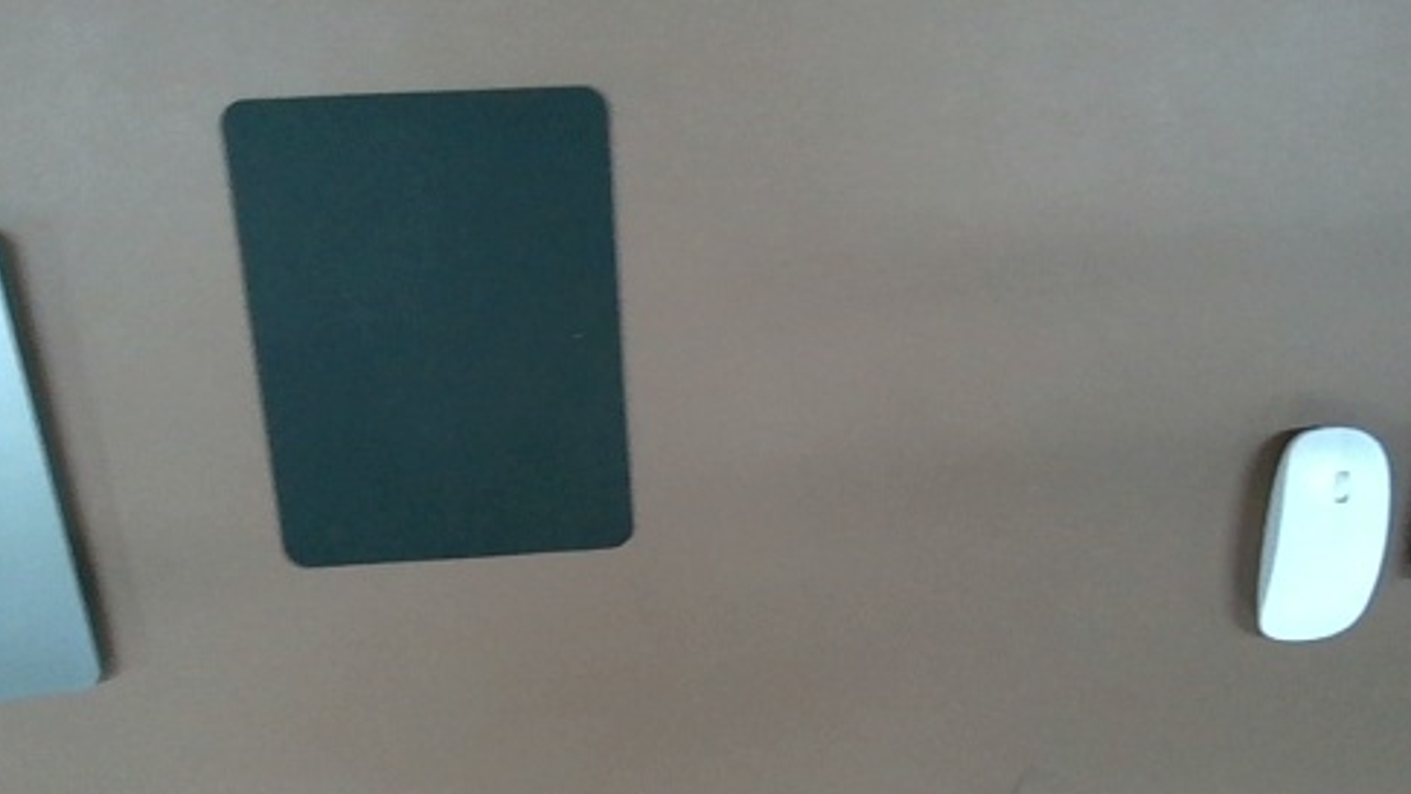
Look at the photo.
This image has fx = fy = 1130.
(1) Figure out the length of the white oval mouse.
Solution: The estimate for the length of the white oval mouse is 0.109 m.
